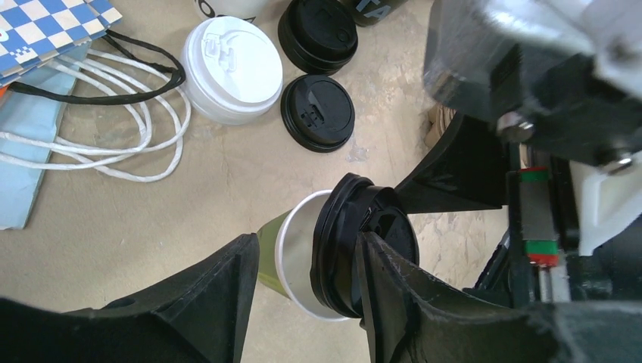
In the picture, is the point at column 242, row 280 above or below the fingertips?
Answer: Below
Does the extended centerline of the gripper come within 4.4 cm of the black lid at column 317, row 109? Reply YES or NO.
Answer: NO
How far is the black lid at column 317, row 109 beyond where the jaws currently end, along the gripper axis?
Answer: Approx. 21.7 cm
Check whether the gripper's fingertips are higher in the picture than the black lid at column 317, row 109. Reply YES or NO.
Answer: NO
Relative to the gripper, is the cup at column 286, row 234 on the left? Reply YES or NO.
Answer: YES
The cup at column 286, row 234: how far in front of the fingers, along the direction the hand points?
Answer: Approx. 3.4 cm
